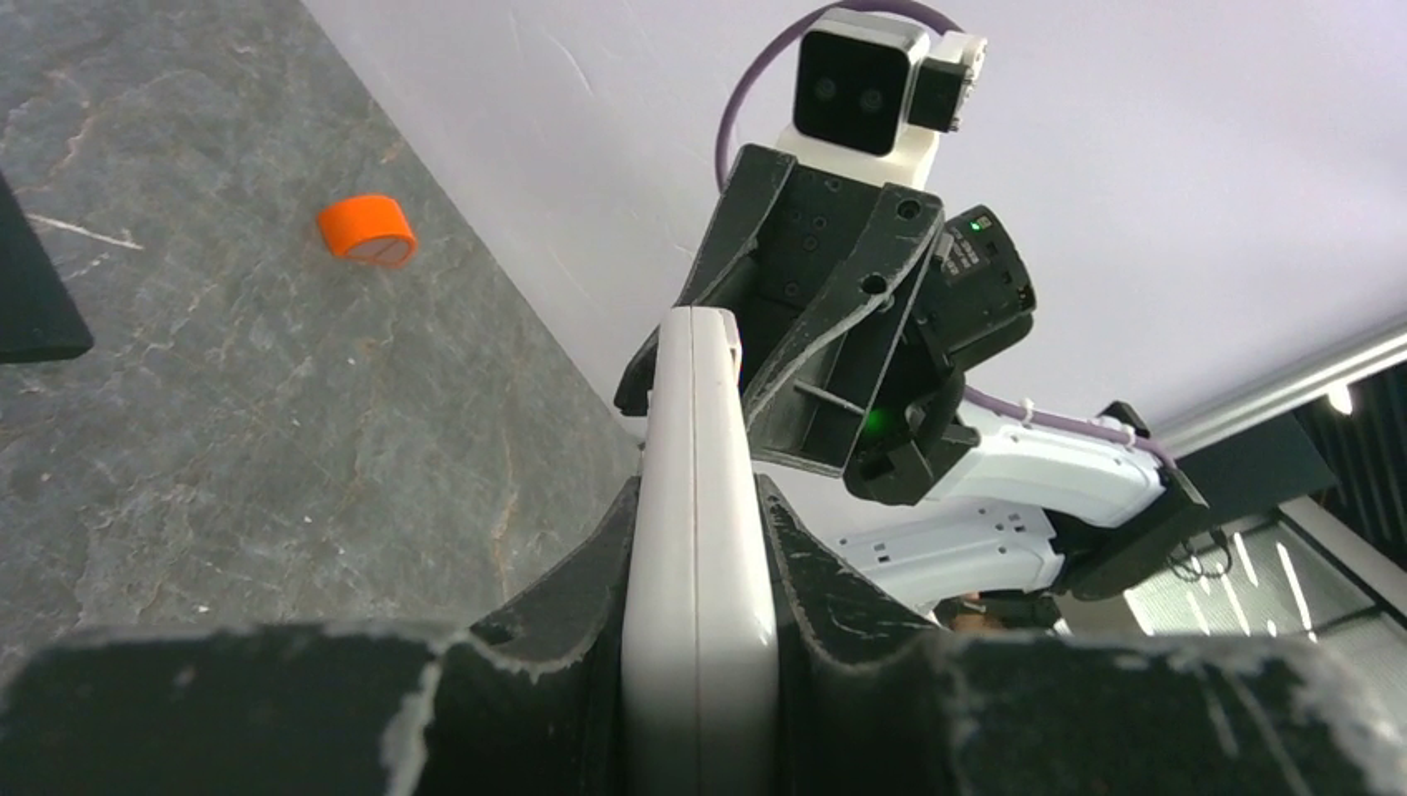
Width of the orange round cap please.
5.4 centimeters.

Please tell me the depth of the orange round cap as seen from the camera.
48.9 centimeters.

